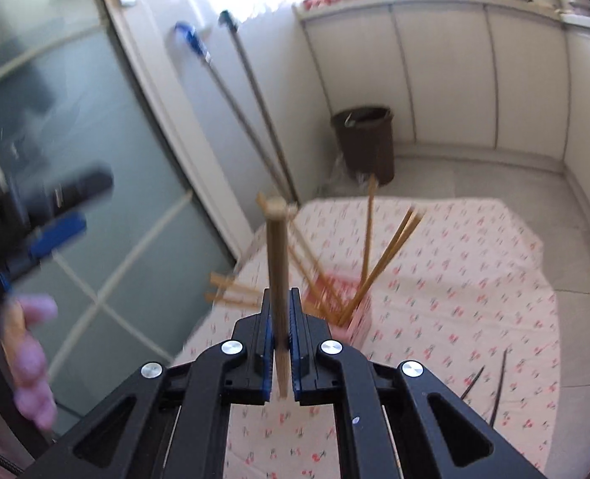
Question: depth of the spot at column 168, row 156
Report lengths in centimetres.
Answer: Around 39.7 cm

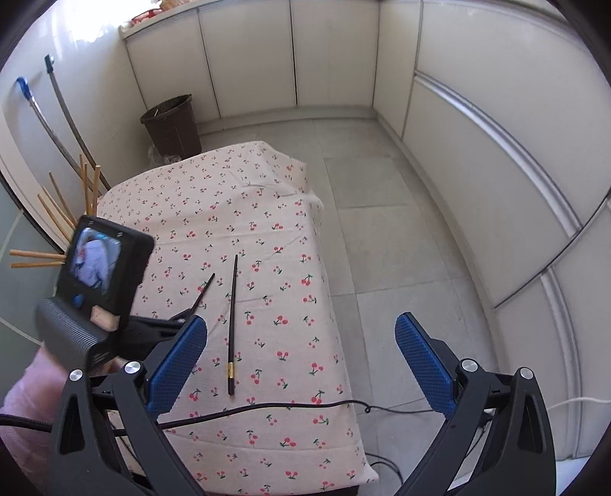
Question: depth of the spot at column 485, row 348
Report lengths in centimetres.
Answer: Around 45.4 cm

